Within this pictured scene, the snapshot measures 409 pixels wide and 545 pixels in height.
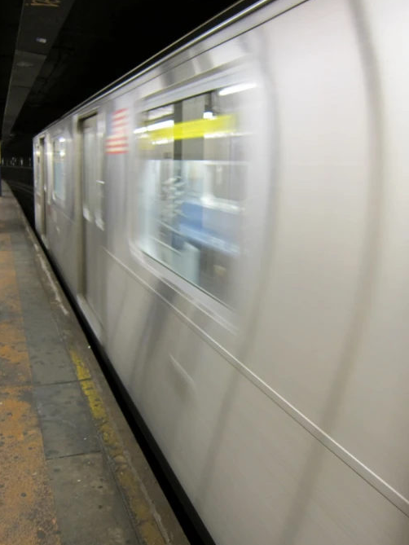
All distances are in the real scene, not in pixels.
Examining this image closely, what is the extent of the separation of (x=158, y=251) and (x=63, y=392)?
4.51 feet

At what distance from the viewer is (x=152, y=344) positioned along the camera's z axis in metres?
2.78

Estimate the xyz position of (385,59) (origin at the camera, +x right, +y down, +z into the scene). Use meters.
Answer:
(0.38, -0.45, 1.09)

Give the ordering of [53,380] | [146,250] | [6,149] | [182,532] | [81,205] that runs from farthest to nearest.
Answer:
[6,149] > [81,205] > [53,380] > [146,250] > [182,532]

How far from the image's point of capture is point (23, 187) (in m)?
38.0

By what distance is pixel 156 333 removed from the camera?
2720 millimetres

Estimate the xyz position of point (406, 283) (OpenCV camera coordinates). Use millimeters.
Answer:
(411, 23, 1054)

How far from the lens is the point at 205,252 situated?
2.17 m

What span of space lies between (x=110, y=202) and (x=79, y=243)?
169 centimetres

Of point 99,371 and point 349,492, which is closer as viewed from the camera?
point 349,492

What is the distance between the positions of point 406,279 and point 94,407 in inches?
106

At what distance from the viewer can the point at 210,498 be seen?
2021 mm

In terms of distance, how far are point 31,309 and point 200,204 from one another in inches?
149

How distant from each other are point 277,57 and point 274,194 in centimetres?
39

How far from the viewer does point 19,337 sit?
15.1 ft

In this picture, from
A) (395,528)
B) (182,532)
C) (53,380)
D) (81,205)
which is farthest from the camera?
(81,205)

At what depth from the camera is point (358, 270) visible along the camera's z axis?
1.19 metres

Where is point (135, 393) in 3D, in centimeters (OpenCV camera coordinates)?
(-42, 74, 315)

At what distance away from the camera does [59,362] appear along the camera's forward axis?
4.08 meters

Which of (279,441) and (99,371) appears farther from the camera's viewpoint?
(99,371)

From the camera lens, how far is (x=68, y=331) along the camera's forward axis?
188 inches

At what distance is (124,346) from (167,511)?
125 centimetres

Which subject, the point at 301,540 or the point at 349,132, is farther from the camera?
the point at 301,540
